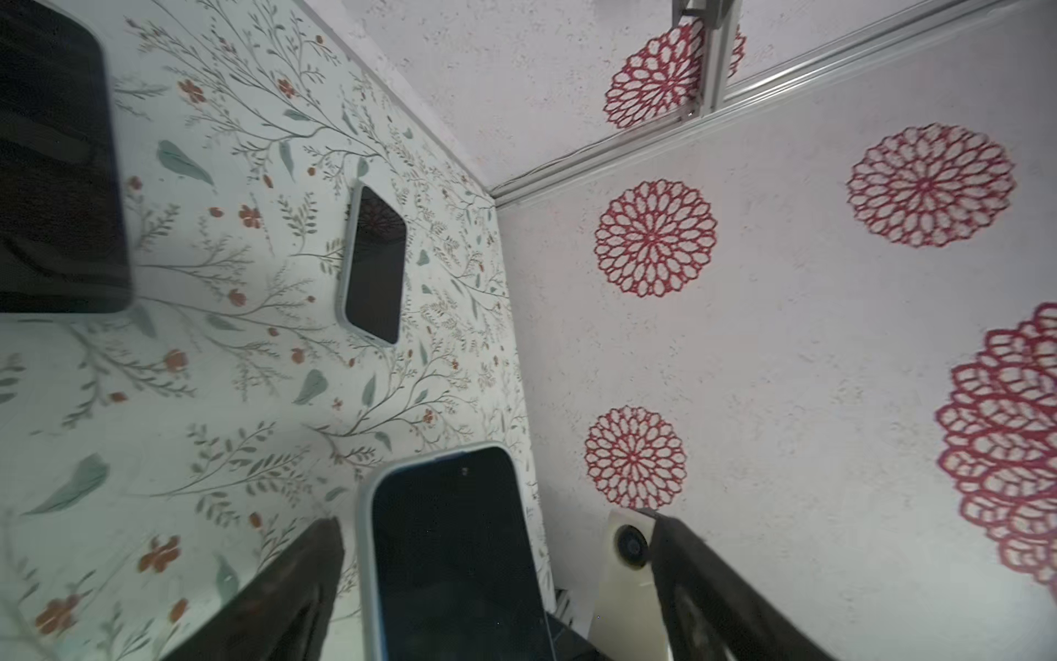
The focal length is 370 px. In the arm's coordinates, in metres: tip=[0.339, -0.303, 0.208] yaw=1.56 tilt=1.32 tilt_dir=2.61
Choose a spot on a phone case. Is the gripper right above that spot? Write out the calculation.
Phone case: at (365, 526)
Where the gripper would land: (103, 555)
Error right in the picture ≈ 0.009 m
Error up in the picture ≈ 0.006 m
Picture right, in the arm's axes = (cos(yaw), sin(yaw)) = (cos(1.56), sin(1.56)) = (0.011, 1.000)
Picture up, in the arm's axes = (-sin(yaw), cos(yaw)) = (-1.000, 0.011)
Move = error right · picture right + error up · picture up = 0.009 · (0.011, 1.000) + 0.006 · (-1.000, 0.011) = (-0.006, 0.009) m
Target = tip + move = (0.339, -0.303) + (-0.006, 0.009) = (0.333, -0.294) m
Distance to move = √((-0.006)² + 0.009²) = 0.011 m
Lined up (within 0.02 m)? 0.011 < 0.02, so yes
